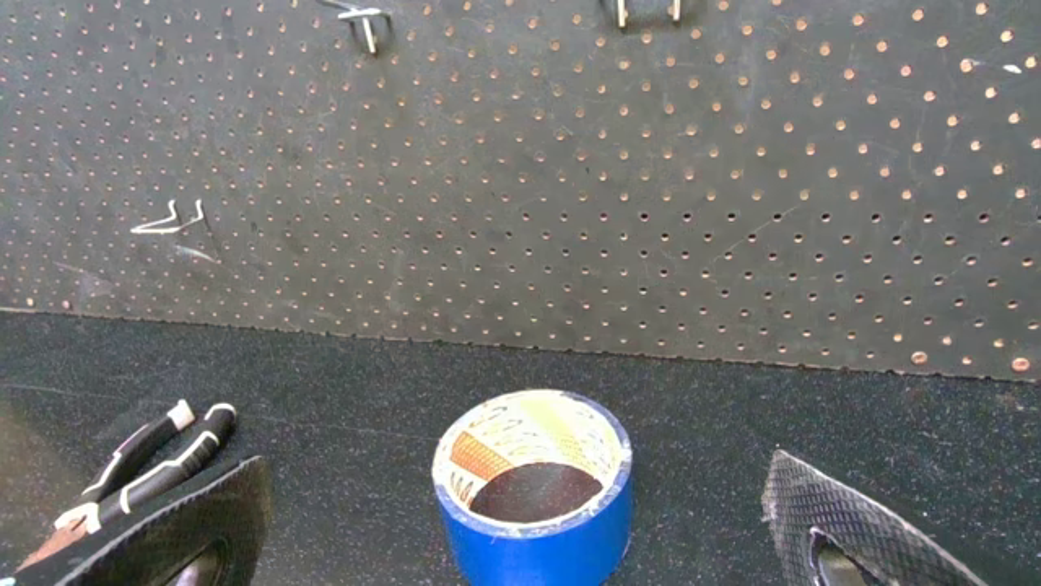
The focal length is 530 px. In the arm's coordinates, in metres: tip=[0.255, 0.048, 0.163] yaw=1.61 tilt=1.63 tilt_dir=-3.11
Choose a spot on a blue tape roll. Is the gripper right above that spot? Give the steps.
Blue tape roll: at (534, 487)
Spot straight below the gripper: below the picture
Error right in the picture ≈ -0.018 m
Error up in the picture ≈ 0.137 m
Picture right, in the arm's axes = (cos(yaw), sin(yaw)) = (cos(1.61), sin(1.61)) = (-0.039, 0.999)
Picture up, in the arm's axes = (-sin(yaw), cos(yaw)) = (-0.999, -0.039)
Move = error right × picture right + error up × picture up = -0.018 × (-0.039, 0.999) + 0.137 × (-0.999, -0.039) = (-0.136, -0.023) m
Target = tip + move = (0.255, 0.048) + (-0.136, -0.023) = (0.119, 0.025) m
Distance to move = √((-0.136)² + (-0.023)²) = 0.138 m
Lined up (within 0.02 m)? 0.138 ≥ 0.02, so no
